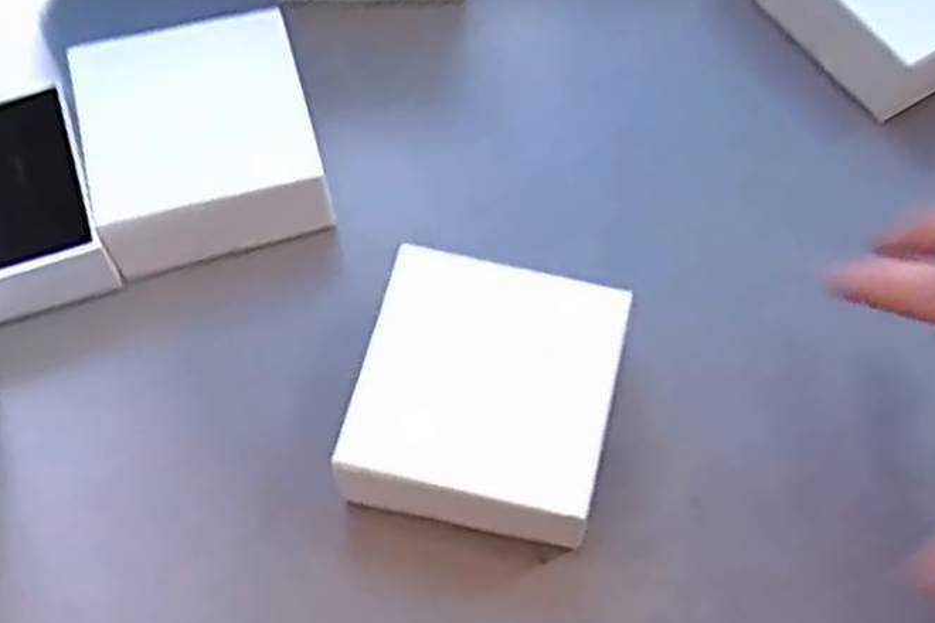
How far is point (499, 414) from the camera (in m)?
0.370
